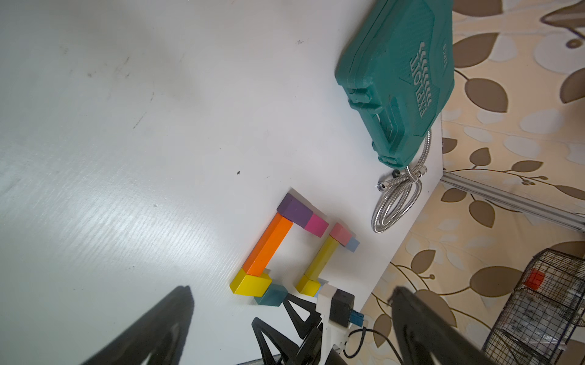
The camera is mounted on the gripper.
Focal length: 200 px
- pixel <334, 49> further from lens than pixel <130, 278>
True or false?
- true
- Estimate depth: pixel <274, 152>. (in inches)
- approximately 9.8 inches
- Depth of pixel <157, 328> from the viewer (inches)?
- approximately 2.8 inches
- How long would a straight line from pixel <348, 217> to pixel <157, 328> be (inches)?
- approximately 15.6 inches
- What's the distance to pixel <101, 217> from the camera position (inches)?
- approximately 6.6 inches
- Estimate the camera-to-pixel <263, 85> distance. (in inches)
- approximately 8.3 inches
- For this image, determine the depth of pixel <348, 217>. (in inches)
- approximately 17.0 inches
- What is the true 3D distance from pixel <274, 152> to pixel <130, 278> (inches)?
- approximately 7.5 inches
